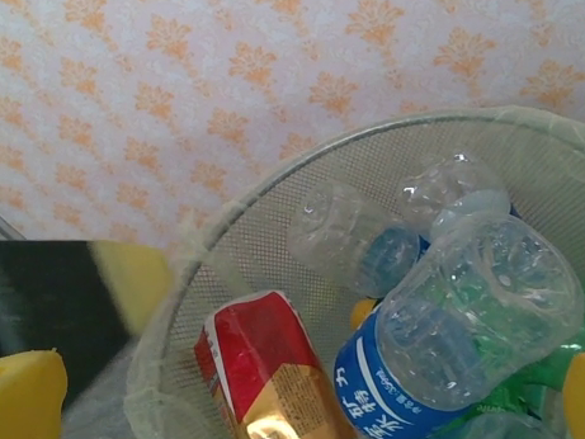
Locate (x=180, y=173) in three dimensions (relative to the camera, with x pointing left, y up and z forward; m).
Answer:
(0.152, 0.064, 0.682)

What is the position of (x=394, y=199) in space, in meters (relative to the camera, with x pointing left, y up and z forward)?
(-0.076, 0.015, 0.367)

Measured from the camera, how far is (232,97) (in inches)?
22.55

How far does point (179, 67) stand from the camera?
0.56m

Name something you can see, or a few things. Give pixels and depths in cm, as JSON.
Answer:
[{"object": "red-labelled bottle", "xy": [264, 377], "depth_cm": 26.0}]

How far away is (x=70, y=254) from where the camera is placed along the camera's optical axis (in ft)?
0.54

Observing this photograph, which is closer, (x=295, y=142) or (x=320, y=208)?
(x=320, y=208)

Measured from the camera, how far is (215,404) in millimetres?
299

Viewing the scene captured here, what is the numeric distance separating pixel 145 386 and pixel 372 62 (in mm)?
379

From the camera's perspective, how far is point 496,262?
0.658 ft

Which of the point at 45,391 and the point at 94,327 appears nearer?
the point at 45,391

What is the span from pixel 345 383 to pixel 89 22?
48.6 centimetres

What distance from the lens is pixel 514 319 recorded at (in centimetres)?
20.0

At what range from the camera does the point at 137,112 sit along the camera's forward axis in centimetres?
62.1

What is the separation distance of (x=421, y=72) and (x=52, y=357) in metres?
0.47

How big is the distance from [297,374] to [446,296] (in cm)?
9.8

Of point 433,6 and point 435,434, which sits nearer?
point 435,434

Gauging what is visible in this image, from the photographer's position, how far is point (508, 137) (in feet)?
0.94
